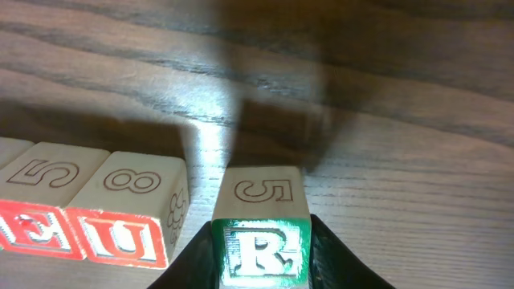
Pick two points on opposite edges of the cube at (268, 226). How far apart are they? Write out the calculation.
Actual size ≈ 3.1 cm
Endpoints: (212, 226), (310, 226)
Size in the image = 310 - 212 = 98 px
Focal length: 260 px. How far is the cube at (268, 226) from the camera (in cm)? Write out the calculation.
Distance from the camera = focal length · actual size / size in the image = 260 · 3.1 / 98 = 8.2 cm
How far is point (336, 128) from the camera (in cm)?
9.2
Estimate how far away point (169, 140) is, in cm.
10.0
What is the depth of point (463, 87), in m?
0.081
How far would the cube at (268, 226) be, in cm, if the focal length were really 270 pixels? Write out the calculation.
Distance from the camera = focal length · actual size / size in the image = 270 · 3.1 / 98 = 8.5 cm
